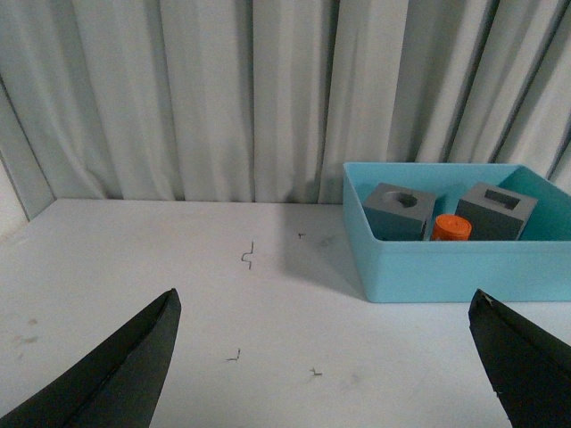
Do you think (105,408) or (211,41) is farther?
(211,41)

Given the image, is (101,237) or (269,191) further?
(269,191)

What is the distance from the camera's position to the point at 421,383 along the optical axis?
1.195 feet

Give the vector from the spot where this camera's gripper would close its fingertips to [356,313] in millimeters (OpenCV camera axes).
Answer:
(80, 97, 346)

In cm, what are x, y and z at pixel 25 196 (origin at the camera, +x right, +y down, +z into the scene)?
(-44.5, -3.9, 60.4)

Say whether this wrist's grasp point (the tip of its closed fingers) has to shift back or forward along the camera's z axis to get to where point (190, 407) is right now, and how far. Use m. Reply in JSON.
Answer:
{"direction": "forward", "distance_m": 0.238}

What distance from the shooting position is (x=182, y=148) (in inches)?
23.76

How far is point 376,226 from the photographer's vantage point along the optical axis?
508 millimetres

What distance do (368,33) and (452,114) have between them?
0.210 metres

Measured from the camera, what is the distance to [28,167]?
0.605 m

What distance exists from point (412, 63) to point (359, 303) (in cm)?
37.6

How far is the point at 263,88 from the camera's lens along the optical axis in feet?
1.782

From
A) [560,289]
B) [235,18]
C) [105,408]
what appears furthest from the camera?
[235,18]

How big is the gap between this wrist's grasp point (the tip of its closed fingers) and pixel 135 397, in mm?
51

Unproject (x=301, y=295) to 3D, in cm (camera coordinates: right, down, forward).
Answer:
(2.1, 10.1, 47.2)

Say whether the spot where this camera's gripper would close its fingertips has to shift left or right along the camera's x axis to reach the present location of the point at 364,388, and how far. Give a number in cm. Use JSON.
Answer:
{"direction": "right", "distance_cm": 7.1}

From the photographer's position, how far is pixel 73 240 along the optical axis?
56.7 centimetres

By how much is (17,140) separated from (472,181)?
772 millimetres

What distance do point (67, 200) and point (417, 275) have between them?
0.635m

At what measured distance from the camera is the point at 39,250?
0.545 meters

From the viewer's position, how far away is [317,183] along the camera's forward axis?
660 millimetres

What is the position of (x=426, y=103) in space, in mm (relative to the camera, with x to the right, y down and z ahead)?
(233, -190, 583)

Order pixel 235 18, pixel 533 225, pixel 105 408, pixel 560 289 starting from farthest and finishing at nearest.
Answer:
pixel 533 225
pixel 235 18
pixel 560 289
pixel 105 408

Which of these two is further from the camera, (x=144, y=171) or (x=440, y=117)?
(x=144, y=171)

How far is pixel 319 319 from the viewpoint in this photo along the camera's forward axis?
438 mm

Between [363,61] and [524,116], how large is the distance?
295mm

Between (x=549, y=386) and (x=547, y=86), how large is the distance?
63.4 cm
